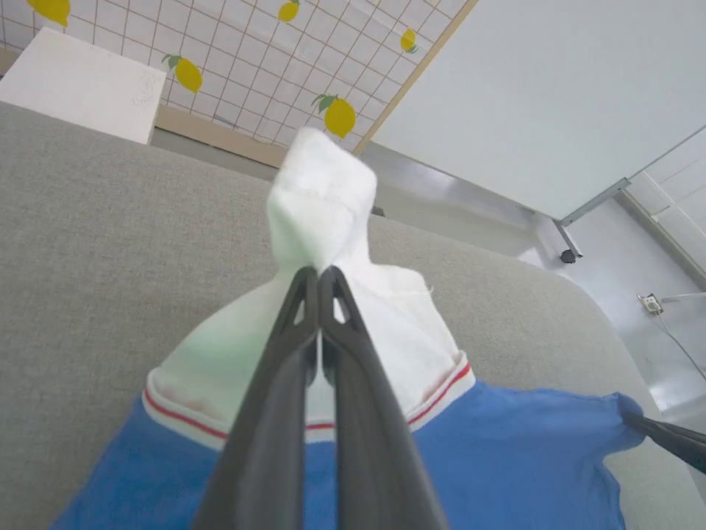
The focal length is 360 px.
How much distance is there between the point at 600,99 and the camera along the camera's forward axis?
118.4 cm

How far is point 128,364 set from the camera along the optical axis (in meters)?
0.186

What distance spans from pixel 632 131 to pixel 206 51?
1.432 m

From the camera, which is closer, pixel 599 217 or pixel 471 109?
pixel 471 109

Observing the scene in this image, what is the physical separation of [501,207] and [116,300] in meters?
1.678

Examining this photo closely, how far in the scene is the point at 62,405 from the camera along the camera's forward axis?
0.522ft

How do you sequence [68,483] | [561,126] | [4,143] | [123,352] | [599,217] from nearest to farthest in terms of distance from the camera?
[68,483] → [123,352] → [4,143] → [561,126] → [599,217]

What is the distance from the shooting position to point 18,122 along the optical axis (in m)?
0.231

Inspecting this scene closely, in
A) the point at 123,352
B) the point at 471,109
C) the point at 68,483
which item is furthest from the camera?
the point at 471,109

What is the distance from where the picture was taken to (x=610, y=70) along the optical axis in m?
1.095

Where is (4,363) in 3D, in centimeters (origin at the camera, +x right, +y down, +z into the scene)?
(-17.1, 4.9, 15.3)

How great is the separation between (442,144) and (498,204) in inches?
21.88

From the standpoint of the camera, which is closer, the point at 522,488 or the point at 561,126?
the point at 522,488

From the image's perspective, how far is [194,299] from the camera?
22.8cm

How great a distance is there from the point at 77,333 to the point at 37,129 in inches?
7.03

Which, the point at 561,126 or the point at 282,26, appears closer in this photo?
the point at 282,26

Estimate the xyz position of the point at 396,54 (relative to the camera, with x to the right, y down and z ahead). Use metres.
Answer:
(0.089, -0.432, 0.730)

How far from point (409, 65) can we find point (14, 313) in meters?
0.800

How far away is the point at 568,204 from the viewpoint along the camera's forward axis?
1641 millimetres

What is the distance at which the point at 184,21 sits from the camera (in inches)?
23.35

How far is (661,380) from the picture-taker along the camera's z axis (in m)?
1.614

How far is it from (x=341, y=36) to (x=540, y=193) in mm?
1169

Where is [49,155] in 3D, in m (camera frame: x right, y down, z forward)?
(-0.220, -0.080, 0.228)
